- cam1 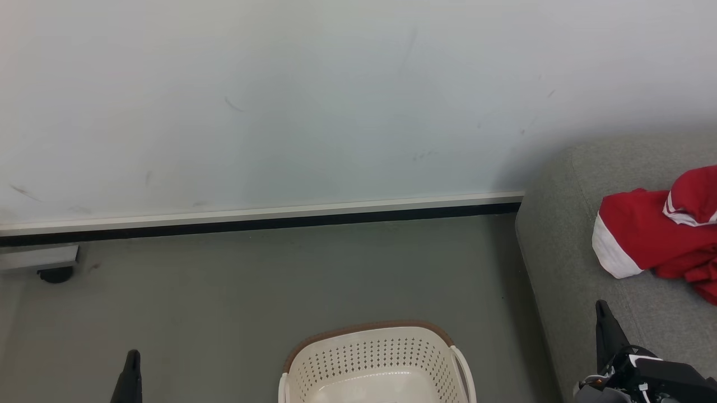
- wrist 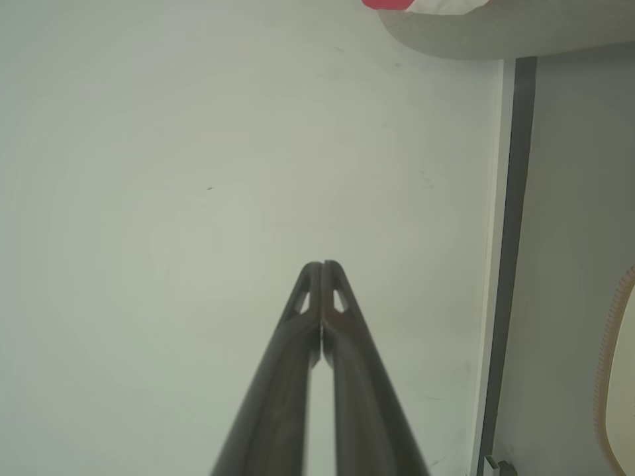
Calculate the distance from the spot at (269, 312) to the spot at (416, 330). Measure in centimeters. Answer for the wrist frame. Approx. 33.5 cm.
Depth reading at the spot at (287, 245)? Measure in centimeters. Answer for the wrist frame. Approx. 62.6 cm.
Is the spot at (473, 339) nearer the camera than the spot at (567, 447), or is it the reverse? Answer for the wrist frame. The spot at (567, 447).
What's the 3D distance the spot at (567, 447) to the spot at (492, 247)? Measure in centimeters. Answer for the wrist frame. Approx. 41.2 cm.
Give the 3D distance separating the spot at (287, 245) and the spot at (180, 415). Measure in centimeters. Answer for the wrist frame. Approx. 46.1 cm.
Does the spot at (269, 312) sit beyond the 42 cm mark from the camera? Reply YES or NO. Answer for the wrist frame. YES.
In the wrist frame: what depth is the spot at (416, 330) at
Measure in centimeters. Approx. 71.5 cm.
